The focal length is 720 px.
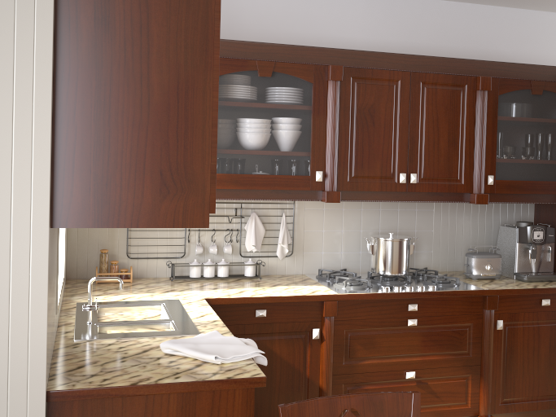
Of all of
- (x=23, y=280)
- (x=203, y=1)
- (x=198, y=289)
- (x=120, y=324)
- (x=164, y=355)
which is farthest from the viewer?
(x=198, y=289)

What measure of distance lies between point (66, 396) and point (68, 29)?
1.01 metres

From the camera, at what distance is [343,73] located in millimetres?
3610

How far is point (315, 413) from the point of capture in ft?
5.21

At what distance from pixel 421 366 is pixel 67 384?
212 centimetres

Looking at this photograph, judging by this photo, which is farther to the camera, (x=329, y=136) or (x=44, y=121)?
(x=329, y=136)

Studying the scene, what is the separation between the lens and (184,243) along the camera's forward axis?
3937 millimetres

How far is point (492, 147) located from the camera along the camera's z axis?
3.85 m

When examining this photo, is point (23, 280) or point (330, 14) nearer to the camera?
point (23, 280)

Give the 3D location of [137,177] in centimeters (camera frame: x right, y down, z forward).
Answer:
(-40, -9, 207)

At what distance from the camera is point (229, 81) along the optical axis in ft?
11.4

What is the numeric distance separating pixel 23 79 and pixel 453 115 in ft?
8.17

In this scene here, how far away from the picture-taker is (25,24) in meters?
1.86

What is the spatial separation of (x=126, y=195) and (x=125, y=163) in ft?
0.30

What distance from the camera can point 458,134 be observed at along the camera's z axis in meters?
3.80

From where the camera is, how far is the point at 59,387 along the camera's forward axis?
81.1 inches

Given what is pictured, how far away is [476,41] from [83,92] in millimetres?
2954

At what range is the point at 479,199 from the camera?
3.81m

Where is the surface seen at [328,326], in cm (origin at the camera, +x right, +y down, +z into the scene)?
(25, 57, 353)

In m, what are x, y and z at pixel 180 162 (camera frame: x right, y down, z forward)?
(-0.28, -0.13, 2.10)

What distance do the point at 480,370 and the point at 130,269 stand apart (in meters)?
1.91

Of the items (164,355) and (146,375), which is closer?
(146,375)

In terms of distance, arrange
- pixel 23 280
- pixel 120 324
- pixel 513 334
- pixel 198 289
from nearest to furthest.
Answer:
pixel 23 280 < pixel 120 324 < pixel 198 289 < pixel 513 334
